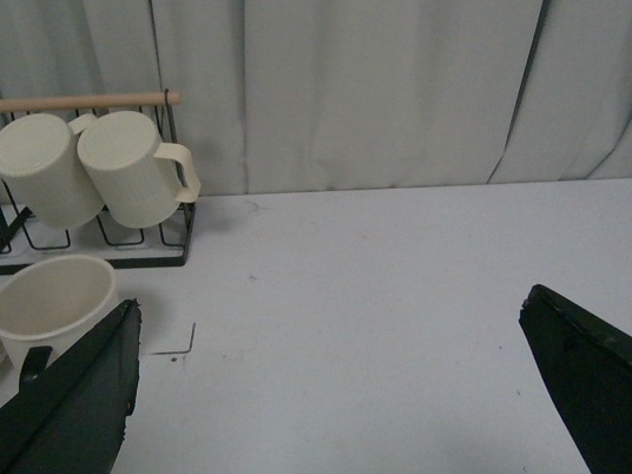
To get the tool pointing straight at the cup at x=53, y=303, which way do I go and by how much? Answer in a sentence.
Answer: The in-plane displacement between the gripper axis and the cup at x=53, y=303 amounts to 7.9 inches left and 8.5 inches down.
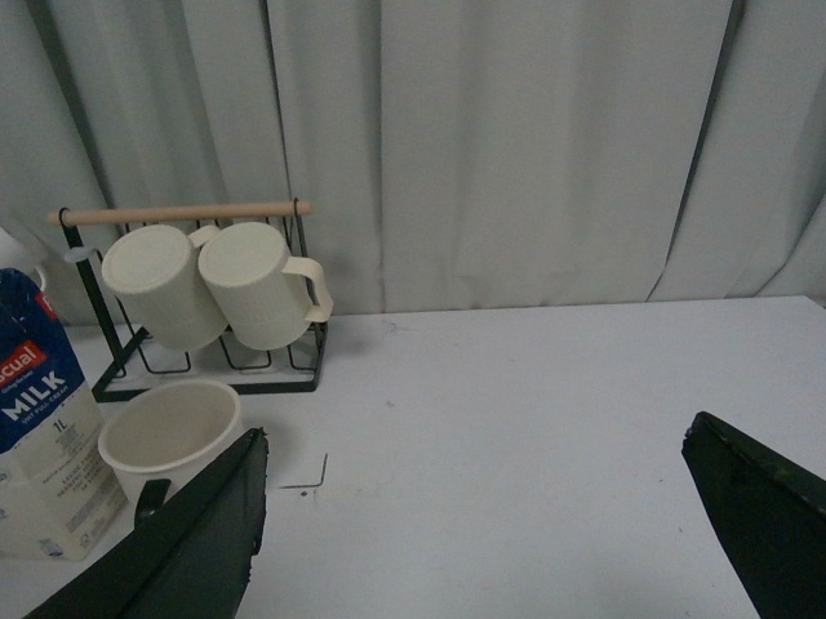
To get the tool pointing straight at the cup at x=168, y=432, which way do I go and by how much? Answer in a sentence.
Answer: The in-plane displacement between the gripper axis and the cup at x=168, y=432 amounts to 8.0 inches left and 8.4 inches down.
